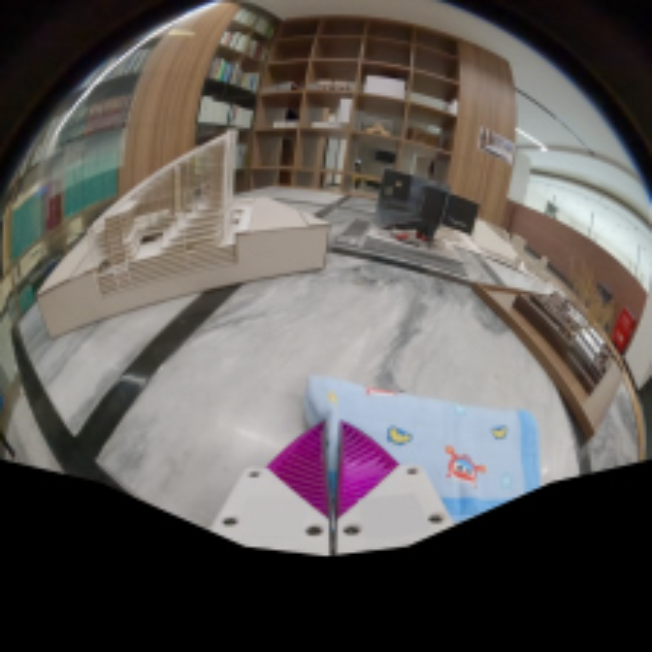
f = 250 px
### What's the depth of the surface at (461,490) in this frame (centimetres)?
About 14.8 centimetres from the camera.

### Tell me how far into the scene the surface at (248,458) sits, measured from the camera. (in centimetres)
About 17.8 centimetres from the camera.

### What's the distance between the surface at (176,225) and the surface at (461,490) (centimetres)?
Around 48.6 centimetres, point to point.

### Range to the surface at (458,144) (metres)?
It's about 1.834 metres away.

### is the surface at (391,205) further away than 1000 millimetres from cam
nope

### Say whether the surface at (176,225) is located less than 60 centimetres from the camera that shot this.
yep

